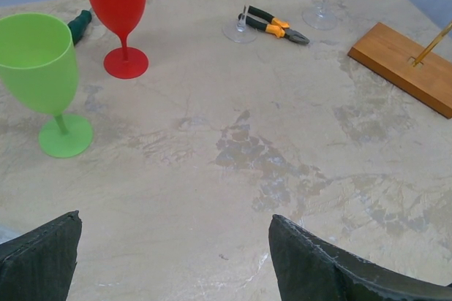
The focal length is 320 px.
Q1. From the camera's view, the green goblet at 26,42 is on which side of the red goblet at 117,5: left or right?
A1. left

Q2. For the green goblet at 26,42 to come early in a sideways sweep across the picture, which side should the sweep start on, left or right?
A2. left

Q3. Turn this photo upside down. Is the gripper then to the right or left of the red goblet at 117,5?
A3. left

